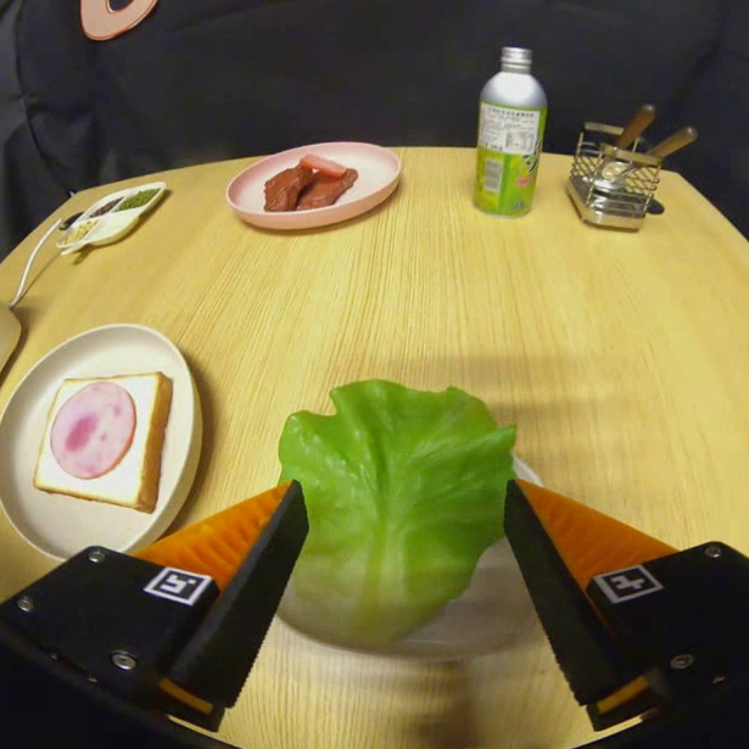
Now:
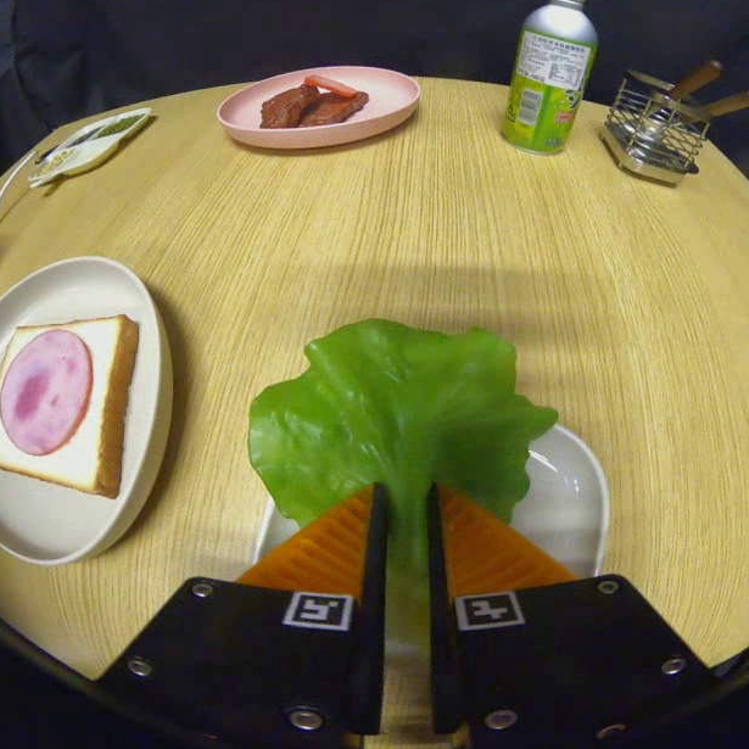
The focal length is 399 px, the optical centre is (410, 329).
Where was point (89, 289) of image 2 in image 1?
[128, 350]
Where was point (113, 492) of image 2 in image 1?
[150, 508]
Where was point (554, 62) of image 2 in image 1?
[509, 131]
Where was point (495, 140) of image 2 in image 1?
[467, 208]
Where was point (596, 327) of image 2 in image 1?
[548, 369]
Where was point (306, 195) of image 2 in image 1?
[305, 271]
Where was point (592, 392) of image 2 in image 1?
[543, 424]
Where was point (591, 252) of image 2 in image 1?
[548, 304]
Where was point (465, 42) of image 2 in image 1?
[440, 103]
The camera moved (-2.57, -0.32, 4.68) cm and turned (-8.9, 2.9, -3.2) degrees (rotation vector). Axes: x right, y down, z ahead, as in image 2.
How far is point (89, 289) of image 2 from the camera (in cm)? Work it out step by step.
Match in image 1: (128, 350)
Lens distortion: too large to triangulate
Depth: about 18.5 cm
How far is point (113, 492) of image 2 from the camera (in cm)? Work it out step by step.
Match in image 1: (150, 508)
Lens distortion: too large to triangulate
Depth: about 12.4 cm
